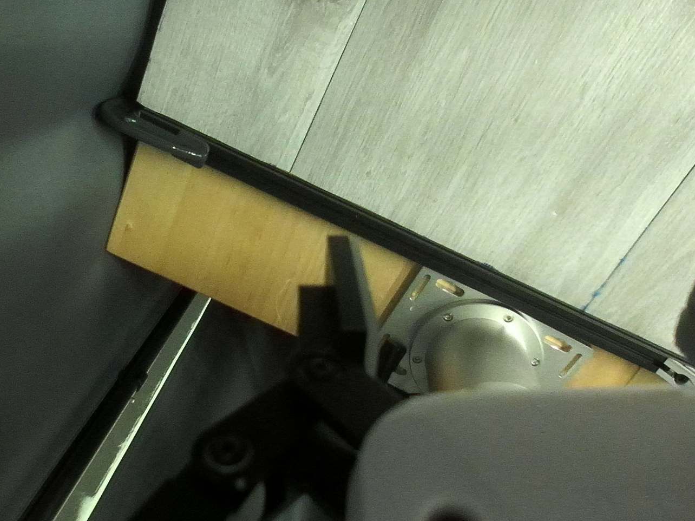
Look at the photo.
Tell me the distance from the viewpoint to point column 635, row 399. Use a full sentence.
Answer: The range from the camera to point column 635, row 399 is 3.4 inches.
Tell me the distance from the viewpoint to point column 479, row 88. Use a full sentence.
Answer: The range from the camera to point column 479, row 88 is 19.9 inches.
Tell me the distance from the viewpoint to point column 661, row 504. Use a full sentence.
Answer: The range from the camera to point column 661, row 504 is 2.8 inches.
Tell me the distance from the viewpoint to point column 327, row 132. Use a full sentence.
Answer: The range from the camera to point column 327, row 132 is 20.6 inches.
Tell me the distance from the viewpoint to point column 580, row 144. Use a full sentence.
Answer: The range from the camera to point column 580, row 144 is 20.4 inches.
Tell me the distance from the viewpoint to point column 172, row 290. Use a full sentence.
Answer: The range from the camera to point column 172, row 290 is 25.3 inches.
